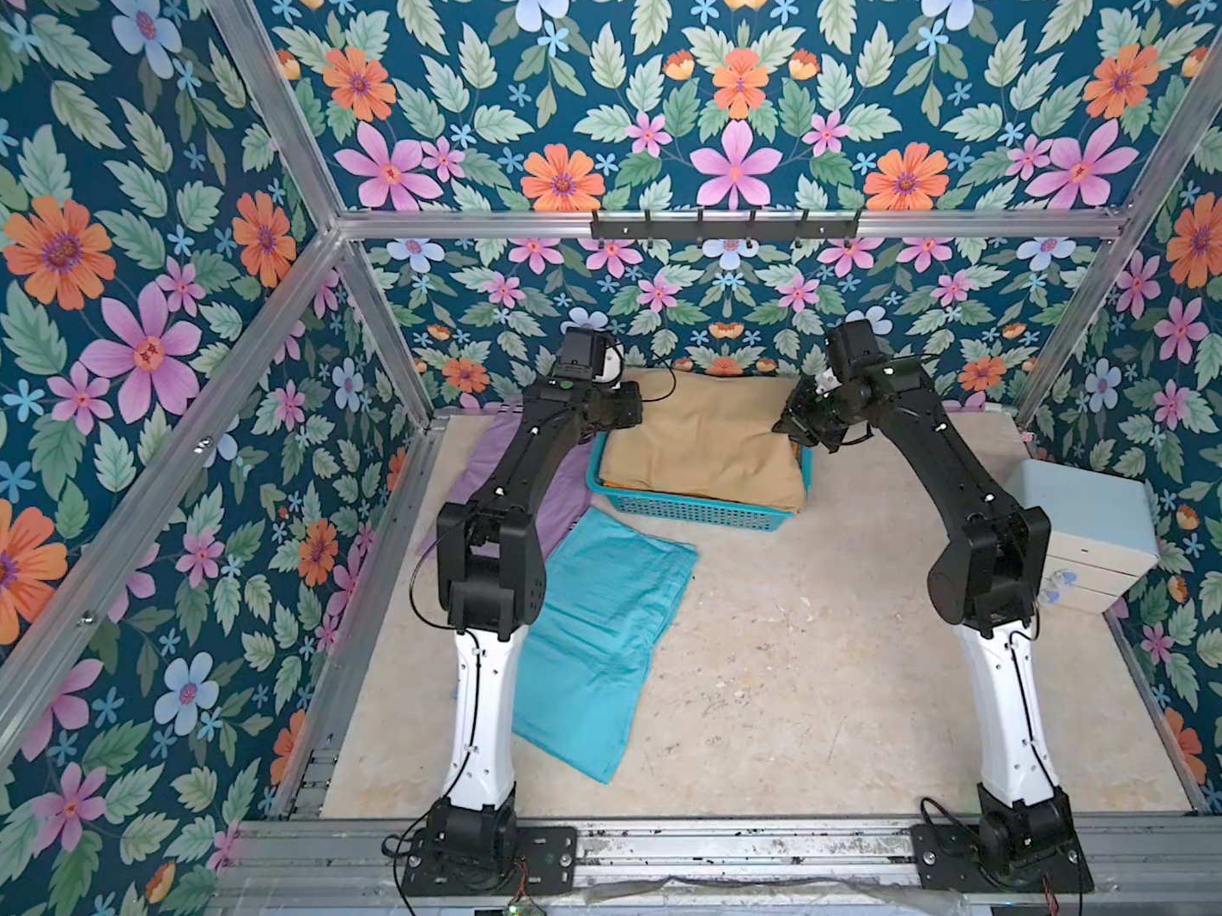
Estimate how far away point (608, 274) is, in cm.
104.2
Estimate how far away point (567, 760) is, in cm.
82.2
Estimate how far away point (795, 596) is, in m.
0.97
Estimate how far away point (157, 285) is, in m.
0.67
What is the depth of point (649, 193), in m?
0.93
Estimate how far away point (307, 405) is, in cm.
92.8
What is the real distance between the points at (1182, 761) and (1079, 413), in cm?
55.4
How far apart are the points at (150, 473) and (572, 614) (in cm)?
52.2
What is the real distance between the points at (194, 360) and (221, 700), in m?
0.41
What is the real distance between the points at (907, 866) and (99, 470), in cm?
96.7
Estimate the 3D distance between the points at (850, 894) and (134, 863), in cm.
76.1
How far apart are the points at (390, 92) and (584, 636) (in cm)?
78.0
